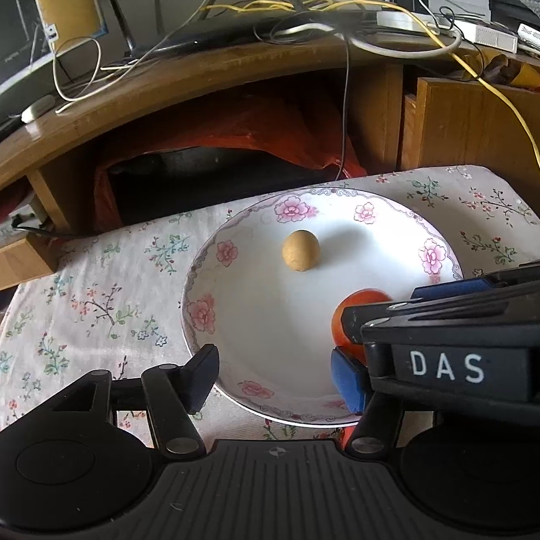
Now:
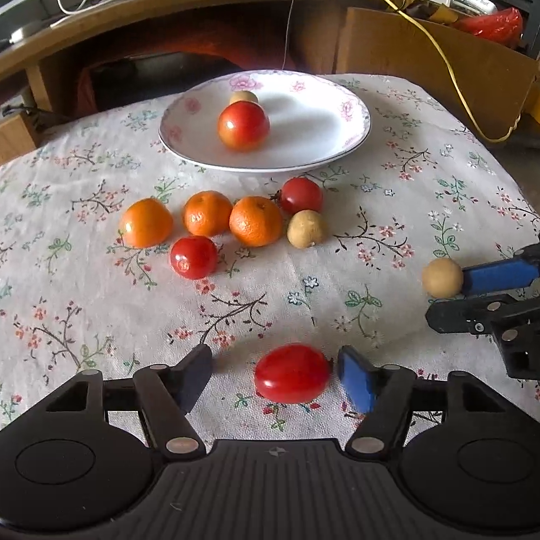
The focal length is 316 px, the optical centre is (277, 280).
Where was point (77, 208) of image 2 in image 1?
hidden
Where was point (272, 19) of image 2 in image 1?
[320, 81]
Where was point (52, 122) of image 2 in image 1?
[70, 235]
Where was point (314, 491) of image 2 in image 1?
on the gripper
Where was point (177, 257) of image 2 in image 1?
hidden
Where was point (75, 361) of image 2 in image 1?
out of view
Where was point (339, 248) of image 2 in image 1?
hidden
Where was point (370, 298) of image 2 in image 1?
out of view
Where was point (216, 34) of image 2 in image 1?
[254, 117]
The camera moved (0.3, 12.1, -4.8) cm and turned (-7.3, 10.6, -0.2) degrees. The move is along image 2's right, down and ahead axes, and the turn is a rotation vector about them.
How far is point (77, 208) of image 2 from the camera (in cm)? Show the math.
Same point in image 1: hidden, so can't triangulate
Depth by eye ≈ 22.0 cm
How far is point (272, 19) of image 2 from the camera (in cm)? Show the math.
Same point in image 1: (320, 81)
Lens distortion: too large to triangulate
Depth by eye ≈ 45.5 cm
